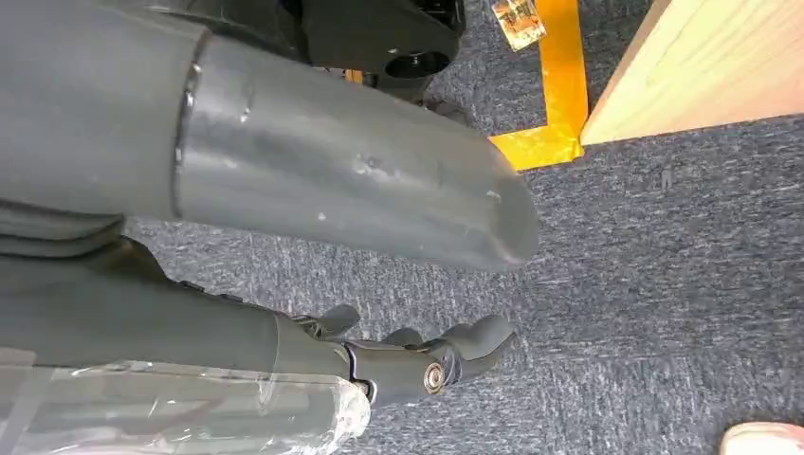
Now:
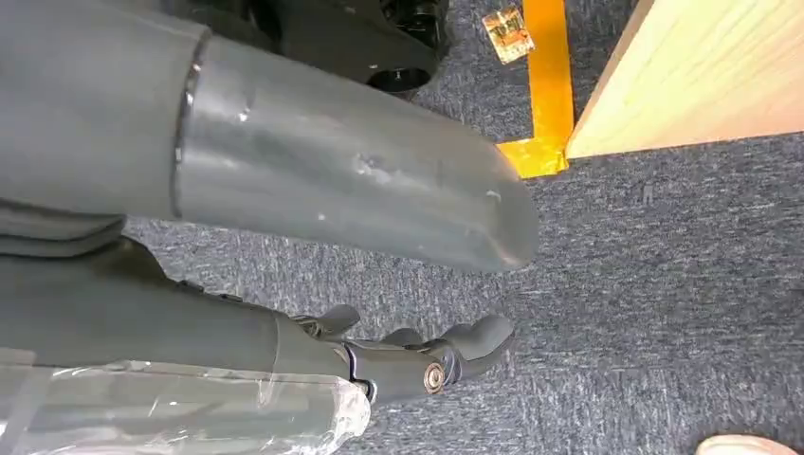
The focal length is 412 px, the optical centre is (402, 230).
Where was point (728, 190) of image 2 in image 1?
[750, 172]
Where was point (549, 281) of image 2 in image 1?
[566, 270]
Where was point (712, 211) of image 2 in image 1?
[734, 195]
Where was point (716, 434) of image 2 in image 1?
[742, 422]
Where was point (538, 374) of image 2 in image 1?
[557, 365]
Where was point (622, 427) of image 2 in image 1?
[645, 416]
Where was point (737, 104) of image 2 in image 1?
[763, 81]
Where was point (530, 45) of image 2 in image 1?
[541, 30]
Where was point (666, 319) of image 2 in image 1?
[689, 306]
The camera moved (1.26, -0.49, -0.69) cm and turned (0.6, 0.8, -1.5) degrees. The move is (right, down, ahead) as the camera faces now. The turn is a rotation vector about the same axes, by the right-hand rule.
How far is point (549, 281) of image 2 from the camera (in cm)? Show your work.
In image 1: (566, 270)
Lens distortion: small
Without the rotation = (566, 270) rotated by (-0.6, -0.8, 1.5) degrees = (558, 278)
Disparity in x = 558 - 549 = 9 px, too small to triangulate
Estimated depth ≈ 62.7 cm
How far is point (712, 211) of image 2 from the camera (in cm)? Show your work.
In image 1: (734, 195)
Lens distortion: small
Without the rotation = (734, 195) rotated by (-0.6, -0.8, 1.5) degrees = (725, 208)
Disparity in x = 725 - 712 = 13 px
Pixels from centre = 725 - 402 = 323 px
Depth = (focal length * move right - pixels from centre * move ahead) / disparity = (412 * 1.26 - 323 * (-0.69)) / 13 = (519.12 - (-222.87)) / 13 = 741.99 / 13 = 57.1 cm
